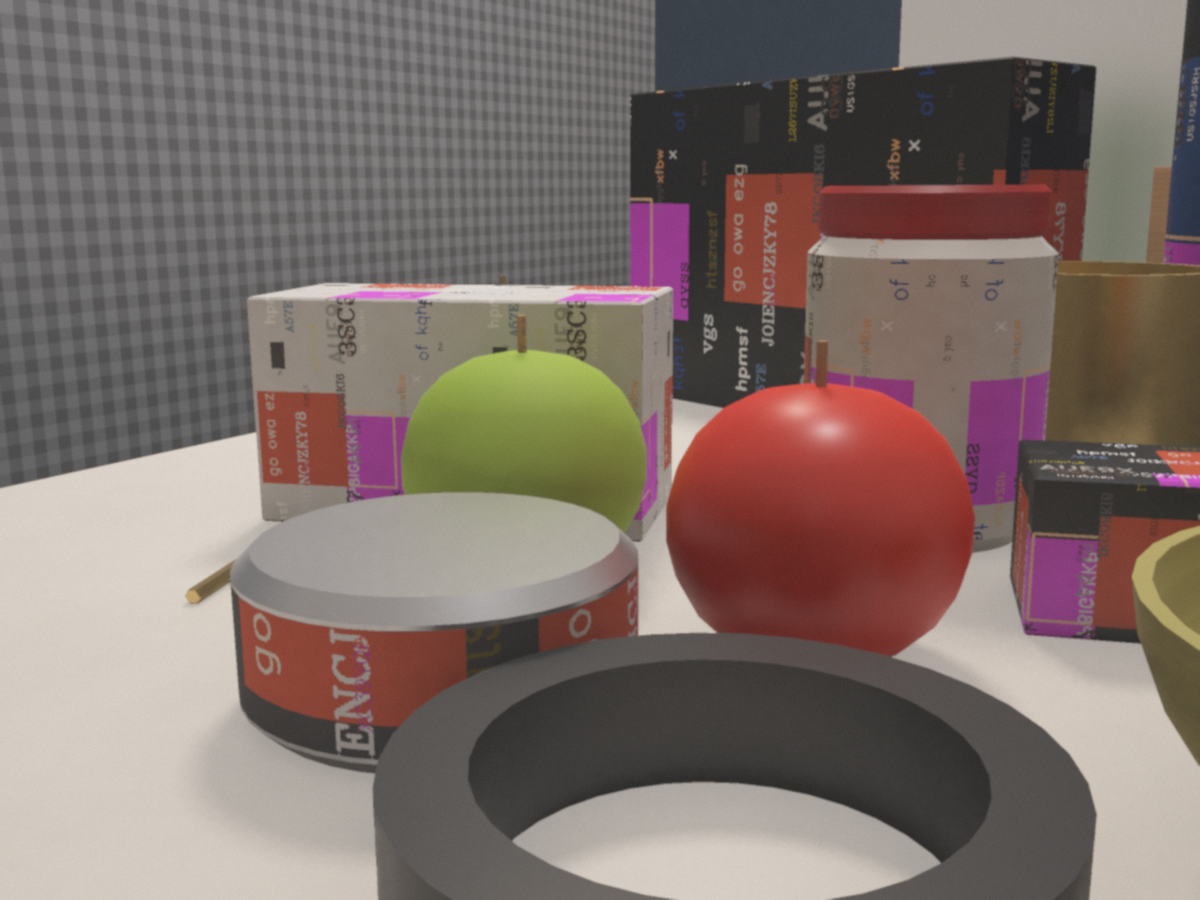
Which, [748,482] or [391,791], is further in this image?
[748,482]

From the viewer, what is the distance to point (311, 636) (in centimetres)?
21.9

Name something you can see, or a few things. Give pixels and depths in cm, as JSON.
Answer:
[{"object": "jar", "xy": [943, 318], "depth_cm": 33.7}]

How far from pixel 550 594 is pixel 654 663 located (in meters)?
0.024

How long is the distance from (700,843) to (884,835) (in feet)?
0.103

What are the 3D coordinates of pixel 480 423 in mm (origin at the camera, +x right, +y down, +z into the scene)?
(-30, -7, 307)

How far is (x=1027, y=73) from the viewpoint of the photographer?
45.8cm

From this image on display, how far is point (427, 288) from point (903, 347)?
163mm

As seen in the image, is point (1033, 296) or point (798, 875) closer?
point (798, 875)

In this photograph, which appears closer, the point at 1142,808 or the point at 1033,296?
the point at 1142,808

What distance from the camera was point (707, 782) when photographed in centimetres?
22.2

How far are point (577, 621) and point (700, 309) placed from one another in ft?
1.277

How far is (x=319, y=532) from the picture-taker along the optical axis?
10.21 inches

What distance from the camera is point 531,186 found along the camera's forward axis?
3.289 ft

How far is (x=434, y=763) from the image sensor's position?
178 millimetres

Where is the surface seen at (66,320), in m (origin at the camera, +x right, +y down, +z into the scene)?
(-0.293, -0.071, 0.661)

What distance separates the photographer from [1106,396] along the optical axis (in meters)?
0.403

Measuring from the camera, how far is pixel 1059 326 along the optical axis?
1.328ft
